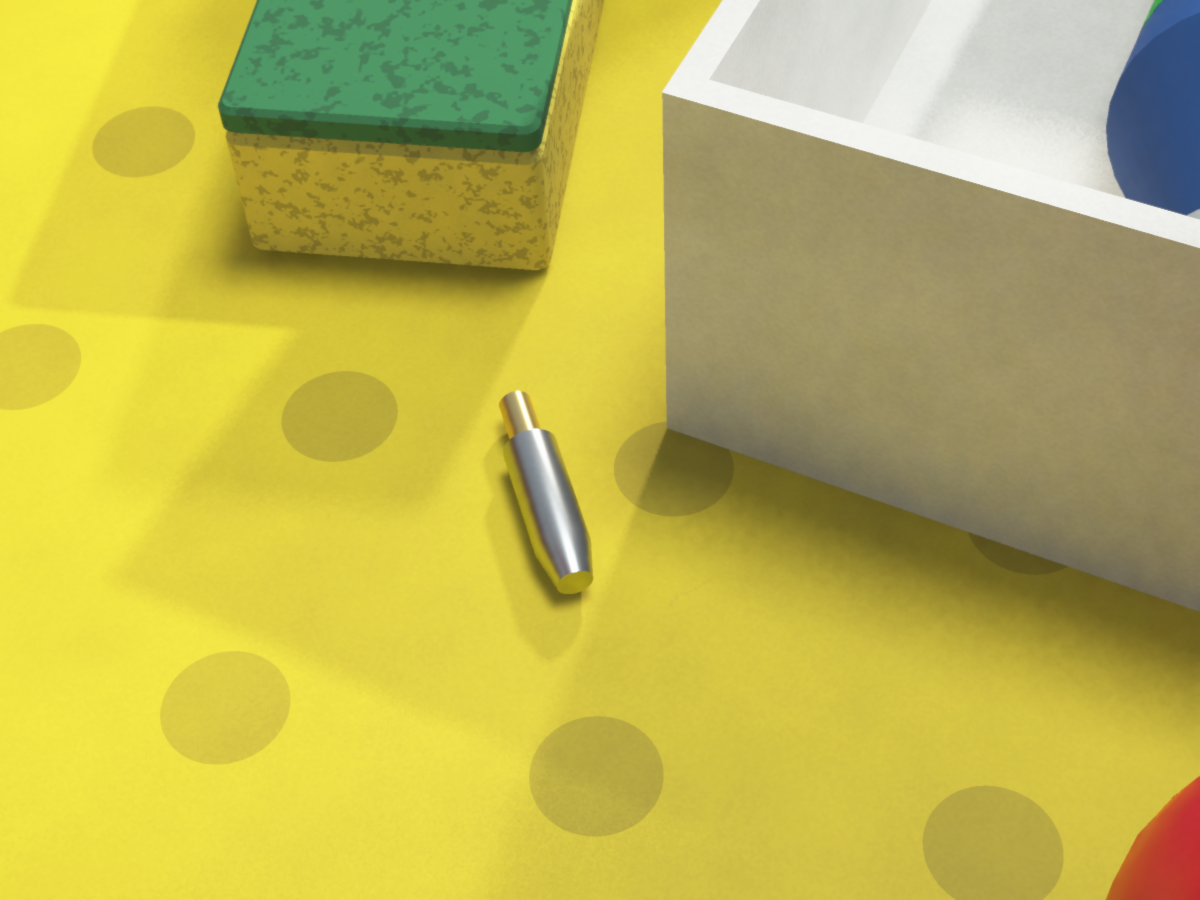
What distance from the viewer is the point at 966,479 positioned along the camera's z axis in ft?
0.983

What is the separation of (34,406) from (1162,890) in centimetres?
20.8

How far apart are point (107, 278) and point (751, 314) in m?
0.128

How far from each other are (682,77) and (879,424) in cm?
6.6

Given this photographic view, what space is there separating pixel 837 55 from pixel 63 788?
17.5 centimetres

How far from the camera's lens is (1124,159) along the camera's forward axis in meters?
0.316

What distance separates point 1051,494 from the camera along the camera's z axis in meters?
0.293

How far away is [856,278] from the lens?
27.6 cm

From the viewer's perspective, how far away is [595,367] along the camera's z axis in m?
0.334

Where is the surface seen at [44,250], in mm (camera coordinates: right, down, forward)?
(-104, -37, 356)

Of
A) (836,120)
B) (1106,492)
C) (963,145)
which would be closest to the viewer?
(836,120)

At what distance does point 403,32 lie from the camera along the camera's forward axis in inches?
13.21

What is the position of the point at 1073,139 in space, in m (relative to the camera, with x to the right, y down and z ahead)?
(0.089, -0.058, 0.360)

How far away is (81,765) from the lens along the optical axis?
289mm

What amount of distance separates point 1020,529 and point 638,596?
6.2 cm

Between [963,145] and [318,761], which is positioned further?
[963,145]

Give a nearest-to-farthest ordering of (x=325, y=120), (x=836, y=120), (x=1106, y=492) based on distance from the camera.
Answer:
(x=836, y=120) → (x=1106, y=492) → (x=325, y=120)

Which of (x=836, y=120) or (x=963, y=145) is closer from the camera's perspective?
(x=836, y=120)

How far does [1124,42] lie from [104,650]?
8.89 inches

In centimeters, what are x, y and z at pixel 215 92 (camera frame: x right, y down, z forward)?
(-7.7, -7.1, 38.2)

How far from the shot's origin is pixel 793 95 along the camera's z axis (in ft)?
1.022

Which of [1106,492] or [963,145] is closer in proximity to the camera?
[1106,492]

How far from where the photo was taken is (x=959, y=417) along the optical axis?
0.289 m
